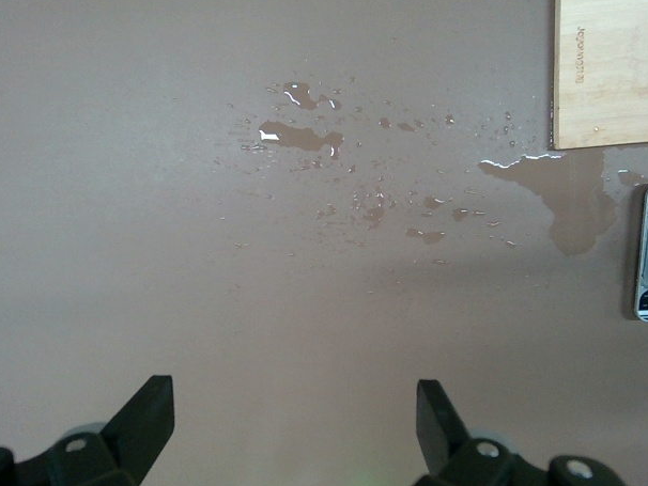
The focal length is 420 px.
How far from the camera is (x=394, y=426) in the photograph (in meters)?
0.66

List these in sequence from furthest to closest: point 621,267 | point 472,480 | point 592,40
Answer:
point 621,267 → point 592,40 → point 472,480

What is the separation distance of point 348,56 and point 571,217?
39.1 centimetres

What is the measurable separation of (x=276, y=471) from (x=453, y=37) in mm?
707

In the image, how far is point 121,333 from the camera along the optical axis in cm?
63.3

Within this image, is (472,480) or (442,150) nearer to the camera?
(472,480)

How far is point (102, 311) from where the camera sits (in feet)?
2.06

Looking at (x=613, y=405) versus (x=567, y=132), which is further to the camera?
(x=613, y=405)

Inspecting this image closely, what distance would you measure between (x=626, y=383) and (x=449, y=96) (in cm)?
52.0

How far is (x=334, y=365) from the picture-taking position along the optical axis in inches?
25.17

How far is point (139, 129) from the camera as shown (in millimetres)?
579

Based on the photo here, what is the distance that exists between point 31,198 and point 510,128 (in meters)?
0.69

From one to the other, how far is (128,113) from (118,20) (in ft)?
0.40

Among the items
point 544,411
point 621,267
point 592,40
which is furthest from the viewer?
point 544,411

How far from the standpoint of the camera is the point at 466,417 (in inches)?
25.63

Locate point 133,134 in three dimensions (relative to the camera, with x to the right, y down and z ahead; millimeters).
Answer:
(-269, -153, 580)

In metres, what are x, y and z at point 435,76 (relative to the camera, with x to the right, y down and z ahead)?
(0.152, -0.227, 0.563)

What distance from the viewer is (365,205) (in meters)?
0.59

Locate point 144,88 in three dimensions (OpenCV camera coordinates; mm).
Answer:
(-247, -214, 568)

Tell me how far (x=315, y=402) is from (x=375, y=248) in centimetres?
26.3

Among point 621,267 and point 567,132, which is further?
point 621,267

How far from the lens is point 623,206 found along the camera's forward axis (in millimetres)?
592

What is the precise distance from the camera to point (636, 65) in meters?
0.55
